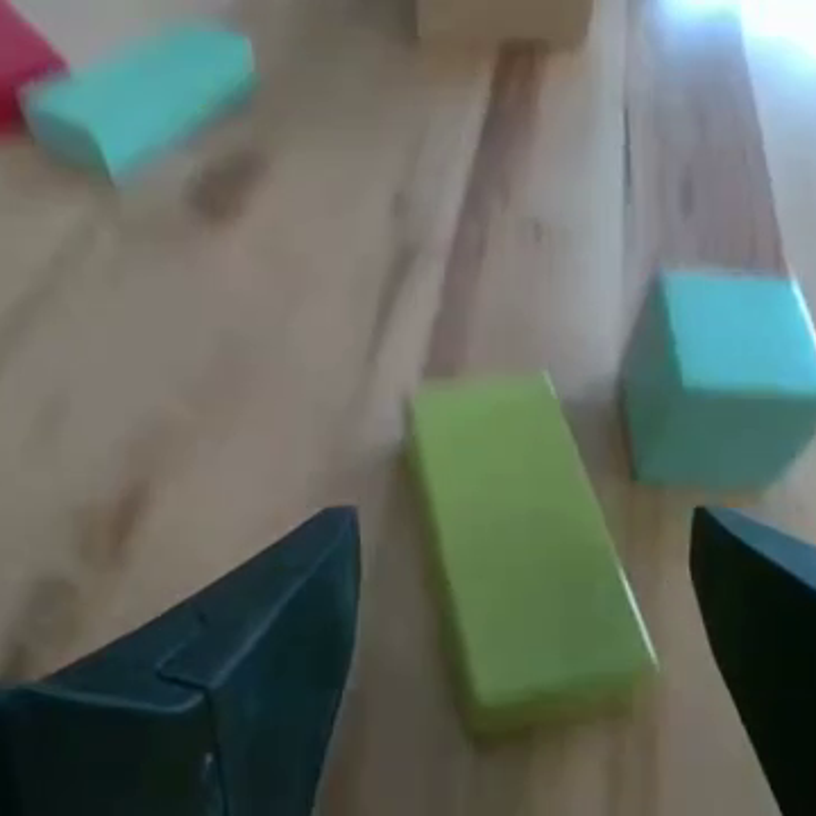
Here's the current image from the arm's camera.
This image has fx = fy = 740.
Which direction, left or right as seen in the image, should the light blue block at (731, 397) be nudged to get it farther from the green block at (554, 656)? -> right
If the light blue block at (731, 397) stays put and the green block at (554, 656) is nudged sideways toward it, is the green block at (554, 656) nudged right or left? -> right
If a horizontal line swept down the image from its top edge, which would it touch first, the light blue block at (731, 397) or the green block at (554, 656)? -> the light blue block
